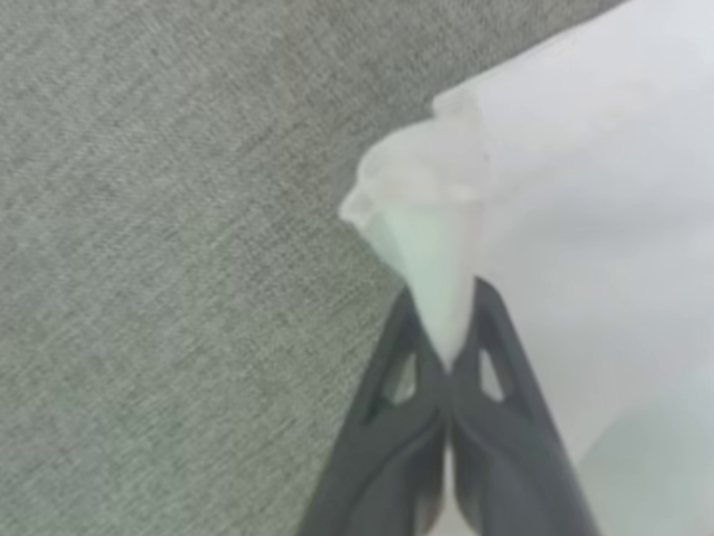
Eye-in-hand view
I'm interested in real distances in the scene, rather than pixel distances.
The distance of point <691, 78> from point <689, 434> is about sixty-five millimetres.
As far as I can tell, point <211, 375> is one hundred fifty-one millimetres from the camera.
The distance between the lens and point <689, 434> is one hundred thirty millimetres.
